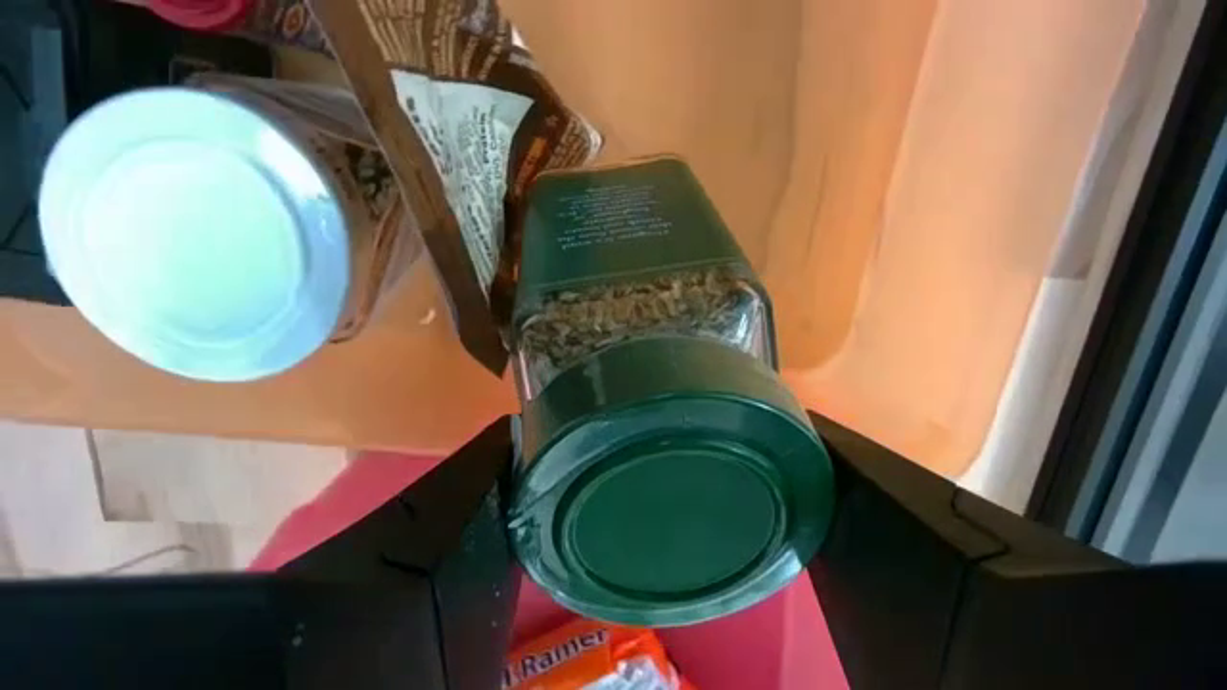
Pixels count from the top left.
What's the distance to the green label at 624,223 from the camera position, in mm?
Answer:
120 millimeters
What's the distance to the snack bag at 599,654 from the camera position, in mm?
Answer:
230 millimeters
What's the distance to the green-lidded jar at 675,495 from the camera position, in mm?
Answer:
82 millimeters
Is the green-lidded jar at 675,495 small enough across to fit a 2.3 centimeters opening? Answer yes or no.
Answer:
no
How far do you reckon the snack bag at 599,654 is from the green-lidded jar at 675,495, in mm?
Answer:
177 millimeters
